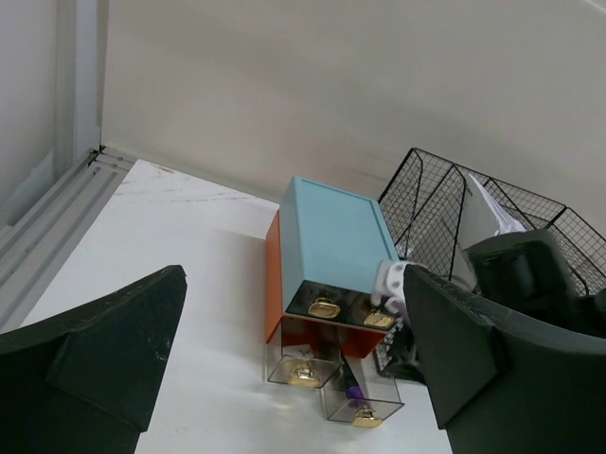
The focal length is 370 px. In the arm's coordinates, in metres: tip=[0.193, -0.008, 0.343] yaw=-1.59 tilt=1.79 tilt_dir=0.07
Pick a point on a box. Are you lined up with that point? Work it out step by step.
Box: at (294, 283)
Spot straight below the gripper: below the image
Error right in the image ≈ 0.080 m
Error up in the image ≈ 0.225 m
Image right, in the arm's axes = (cos(yaw), sin(yaw)) = (cos(-1.59), sin(-1.59)) = (-0.019, -1.000)
Image up, in the arm's axes = (-sin(yaw), cos(yaw)) = (1.000, -0.019)
Move = error right * image right + error up * image up = 0.080 * (-0.019, -1.000) + 0.225 * (1.000, -0.019) = (0.223, -0.084) m
New position = tip + move = (0.193, -0.008) + (0.223, -0.084) = (0.416, -0.092) m
Length of the move = sqrt(0.223^2 + (-0.084)^2) = 0.238 m
Lined up (within 0.02 m)? 0.238 >= 0.02, so no
